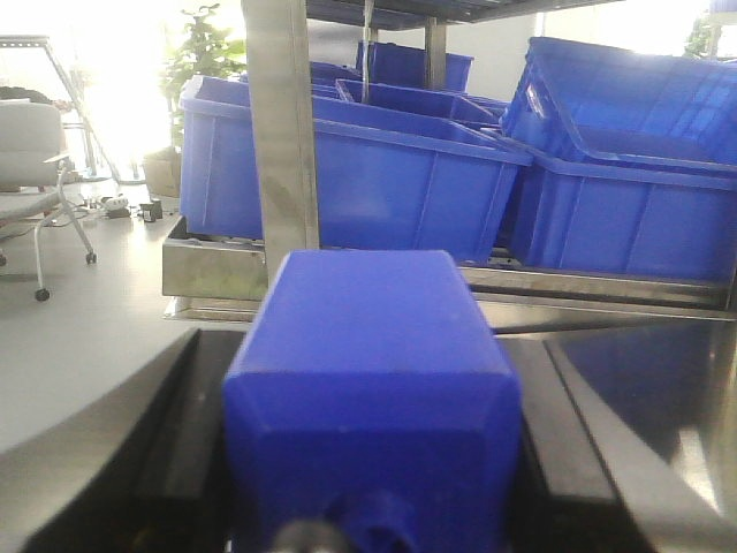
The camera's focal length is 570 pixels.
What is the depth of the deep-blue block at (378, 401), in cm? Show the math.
Actual size ≈ 4.1 cm
Endpoints: (225, 401), (519, 401)
Size in pixels = 519 − 225 = 294 px
Distance from the camera = focal length × actual size / size in pixels = 570 × 4.1 / 294 = 7.9 cm
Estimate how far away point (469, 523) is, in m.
0.080
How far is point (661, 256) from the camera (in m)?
0.810
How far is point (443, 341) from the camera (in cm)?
8.8
